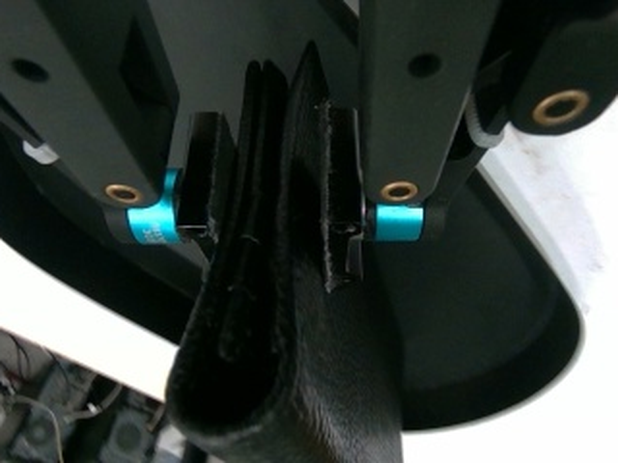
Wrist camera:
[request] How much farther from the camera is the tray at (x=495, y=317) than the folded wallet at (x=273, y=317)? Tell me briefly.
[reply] Approximately 149 mm.
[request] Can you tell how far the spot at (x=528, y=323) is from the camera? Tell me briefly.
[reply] Approximately 227 mm.
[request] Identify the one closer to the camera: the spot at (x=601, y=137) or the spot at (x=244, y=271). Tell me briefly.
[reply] Should be the spot at (x=244, y=271).
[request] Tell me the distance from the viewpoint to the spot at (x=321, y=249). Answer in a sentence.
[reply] The spot at (x=321, y=249) sits about 96 mm away.
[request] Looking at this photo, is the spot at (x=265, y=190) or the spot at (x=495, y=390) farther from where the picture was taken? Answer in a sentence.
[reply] The spot at (x=495, y=390) is the farther one.
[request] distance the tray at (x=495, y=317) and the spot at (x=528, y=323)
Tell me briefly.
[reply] Somewhere around 19 mm.
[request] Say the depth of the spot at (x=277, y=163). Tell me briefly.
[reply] Around 93 mm.
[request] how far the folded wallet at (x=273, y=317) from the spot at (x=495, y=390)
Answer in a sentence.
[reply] The distance is about 218 mm.
